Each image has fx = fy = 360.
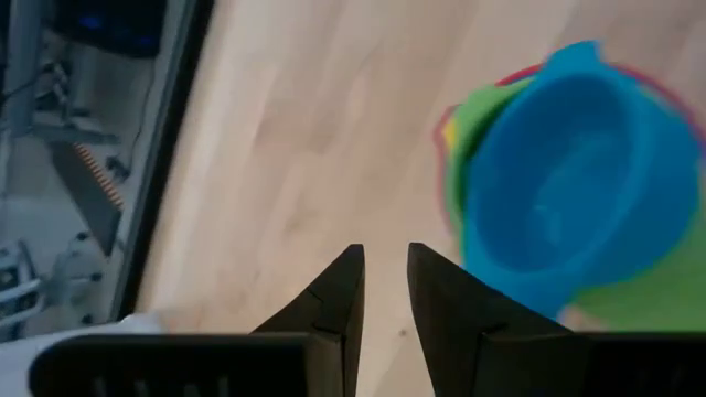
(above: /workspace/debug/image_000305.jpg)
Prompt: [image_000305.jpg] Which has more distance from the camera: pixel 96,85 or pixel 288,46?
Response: Pixel 96,85

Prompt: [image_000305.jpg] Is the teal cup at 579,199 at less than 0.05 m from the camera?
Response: No

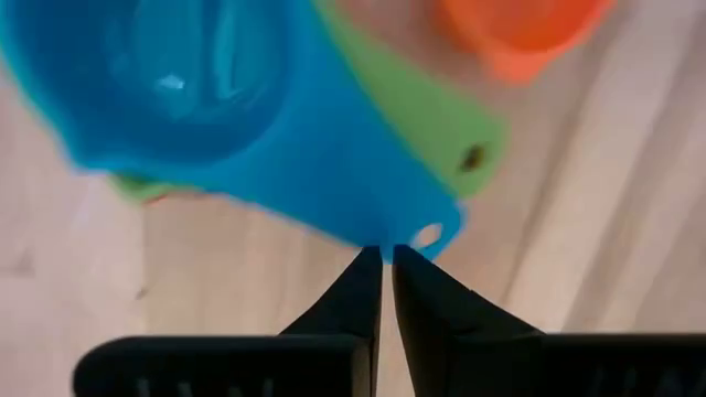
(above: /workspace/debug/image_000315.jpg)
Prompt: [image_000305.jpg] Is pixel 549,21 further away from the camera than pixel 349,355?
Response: Yes

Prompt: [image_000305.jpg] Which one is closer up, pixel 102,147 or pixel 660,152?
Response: Pixel 660,152

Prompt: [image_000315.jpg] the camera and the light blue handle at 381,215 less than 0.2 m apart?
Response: Yes

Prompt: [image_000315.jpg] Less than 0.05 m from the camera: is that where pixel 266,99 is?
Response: No

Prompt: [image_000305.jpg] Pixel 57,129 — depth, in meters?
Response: Approx. 2.240 m

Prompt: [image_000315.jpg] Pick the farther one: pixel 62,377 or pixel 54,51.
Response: Pixel 62,377

